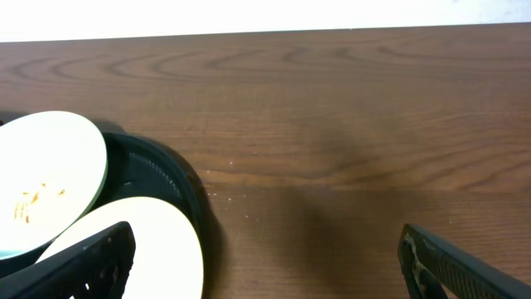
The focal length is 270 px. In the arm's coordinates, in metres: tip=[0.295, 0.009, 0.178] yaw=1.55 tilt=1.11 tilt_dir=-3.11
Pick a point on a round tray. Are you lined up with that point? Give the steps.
Round tray: at (148, 176)
Going straight down, the gripper lands: below the image
Offset right in the image ~ -0.162 m
Offset up in the image ~ 0.150 m
Image right, in the arm's axes = (cos(yaw), sin(yaw)) = (cos(1.55), sin(1.55)) = (0.021, 1.000)
Image up, in the arm's axes = (-sin(yaw), cos(yaw)) = (-1.000, 0.021)
Move = offset right * image right + offset up * image up = -0.162 * (0.021, 1.000) + 0.150 * (-1.000, 0.021) = (-0.153, -0.159) m
Target = tip + move = (0.295, 0.009) + (-0.153, -0.159) = (0.142, -0.150) m
Distance to move = sqrt((-0.153)**2 + (-0.159)**2) = 0.221 m
Lined up (within 0.02 m)? 0.221 >= 0.02, so no
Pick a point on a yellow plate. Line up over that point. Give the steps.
Yellow plate: at (141, 249)
Going straight down, the gripper lands: below the image
Offset right in the image ~ -0.140 m
Offset up in the image ~ 0.057 m
Image right, in the arm's axes = (cos(yaw), sin(yaw)) = (cos(1.55), sin(1.55)) = (0.021, 1.000)
Image up, in the arm's axes = (-sin(yaw), cos(yaw)) = (-1.000, 0.021)
Move = offset right * image right + offset up * image up = -0.140 * (0.021, 1.000) + 0.057 * (-1.000, 0.021) = (-0.060, -0.139) m
Target = tip + move = (0.295, 0.009) + (-0.060, -0.139) = (0.235, -0.130) m
Distance to move = sqrt((-0.060)**2 + (-0.139)**2) = 0.151 m
Lined up before moving (within 0.02 m)? 0.151 >= 0.02, so no
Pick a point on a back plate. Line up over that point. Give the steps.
Back plate: at (46, 178)
Going straight down, the gripper lands: below the image
Offset right in the image ~ -0.284 m
Offset up in the image ~ 0.142 m
Image right, in the arm's axes = (cos(yaw), sin(yaw)) = (cos(1.55), sin(1.55)) = (0.021, 1.000)
Image up, in the arm's axes = (-sin(yaw), cos(yaw)) = (-1.000, 0.021)
Move = offset right * image right + offset up * image up = -0.284 * (0.021, 1.000) + 0.142 * (-1.000, 0.021) = (-0.148, -0.281) m
Target = tip + move = (0.295, 0.009) + (-0.148, -0.281) = (0.147, -0.272) m
Distance to move = sqrt((-0.148)**2 + (-0.281)**2) = 0.318 m
Lined up before moving (within 0.02 m)? 0.318 >= 0.02, so no
